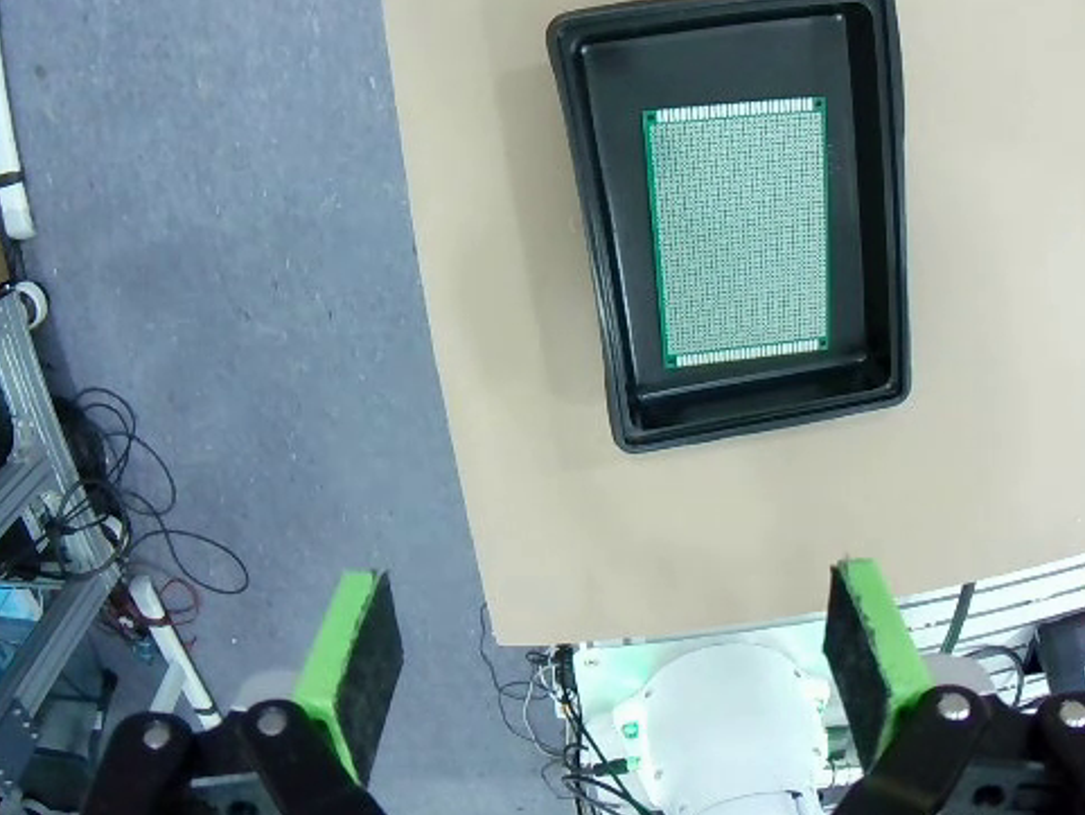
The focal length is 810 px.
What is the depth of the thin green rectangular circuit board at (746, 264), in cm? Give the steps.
True size ≈ 11.7 cm
Edges: (733, 105), (754, 357)
Size in pixels = √((754 − 733)² + (357 − 105)²) = 253 px
Distance from the camera = focal length × true size ÷ size in pixels = 810 × 11.7 ÷ 253 = 37.5 cm
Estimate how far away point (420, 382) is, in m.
1.33
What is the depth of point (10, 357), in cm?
110.4
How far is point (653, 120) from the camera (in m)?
0.33
